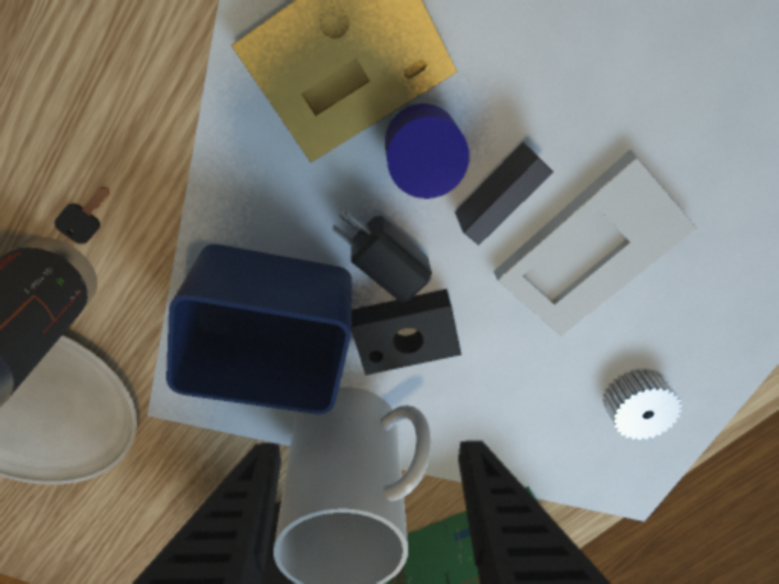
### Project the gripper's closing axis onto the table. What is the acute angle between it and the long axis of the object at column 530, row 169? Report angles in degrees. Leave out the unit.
50

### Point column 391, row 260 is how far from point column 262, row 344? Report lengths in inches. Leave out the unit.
4.7

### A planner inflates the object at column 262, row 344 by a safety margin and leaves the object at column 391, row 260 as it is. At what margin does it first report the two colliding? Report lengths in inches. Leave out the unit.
0.6

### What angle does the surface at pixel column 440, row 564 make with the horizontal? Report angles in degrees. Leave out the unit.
90

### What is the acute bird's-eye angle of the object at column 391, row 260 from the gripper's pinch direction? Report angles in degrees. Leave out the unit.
43

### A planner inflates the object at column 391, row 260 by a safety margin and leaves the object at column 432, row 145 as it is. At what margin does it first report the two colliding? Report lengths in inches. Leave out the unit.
1.1

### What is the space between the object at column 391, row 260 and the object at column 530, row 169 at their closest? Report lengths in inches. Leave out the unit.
1.2

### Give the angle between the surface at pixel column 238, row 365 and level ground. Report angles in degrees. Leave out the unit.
90

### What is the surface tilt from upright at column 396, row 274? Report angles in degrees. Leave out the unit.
90

